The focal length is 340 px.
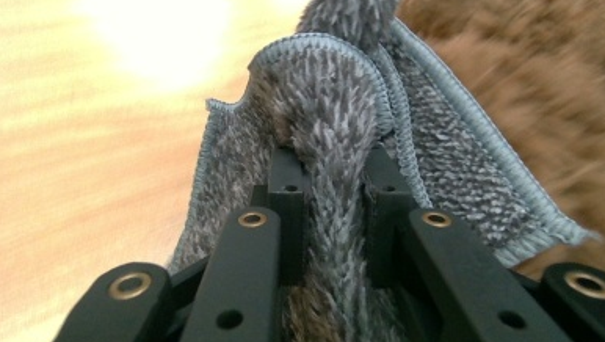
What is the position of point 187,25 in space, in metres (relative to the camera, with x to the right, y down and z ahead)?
(-0.087, -0.110, 0.258)

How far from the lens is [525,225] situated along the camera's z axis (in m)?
0.103

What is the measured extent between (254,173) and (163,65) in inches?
5.93

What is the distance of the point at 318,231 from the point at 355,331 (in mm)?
25

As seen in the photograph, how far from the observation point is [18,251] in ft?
0.500

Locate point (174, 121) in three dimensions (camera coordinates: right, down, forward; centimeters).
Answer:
(-7.7, -3.0, 20.7)

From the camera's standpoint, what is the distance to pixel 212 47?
24.9 centimetres

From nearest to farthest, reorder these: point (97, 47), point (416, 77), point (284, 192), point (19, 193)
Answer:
1. point (284, 192)
2. point (416, 77)
3. point (19, 193)
4. point (97, 47)

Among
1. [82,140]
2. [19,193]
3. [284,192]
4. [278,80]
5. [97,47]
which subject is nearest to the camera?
[284,192]

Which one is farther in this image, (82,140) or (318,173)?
(82,140)

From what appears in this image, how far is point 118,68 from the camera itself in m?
0.223

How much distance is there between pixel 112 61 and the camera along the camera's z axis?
0.736 ft

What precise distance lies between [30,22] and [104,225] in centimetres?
16.9

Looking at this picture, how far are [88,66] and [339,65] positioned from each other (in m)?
0.194

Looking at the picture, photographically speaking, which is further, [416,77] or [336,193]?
[416,77]

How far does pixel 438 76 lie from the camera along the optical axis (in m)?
0.128

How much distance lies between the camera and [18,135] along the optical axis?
18.4 centimetres

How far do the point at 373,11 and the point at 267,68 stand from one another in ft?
0.129

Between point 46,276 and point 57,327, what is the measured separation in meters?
0.023

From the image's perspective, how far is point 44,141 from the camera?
0.605 feet

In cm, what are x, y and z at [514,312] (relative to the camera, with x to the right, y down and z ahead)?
(3.2, 2.2, 5.1)

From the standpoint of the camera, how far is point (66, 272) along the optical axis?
15.1cm
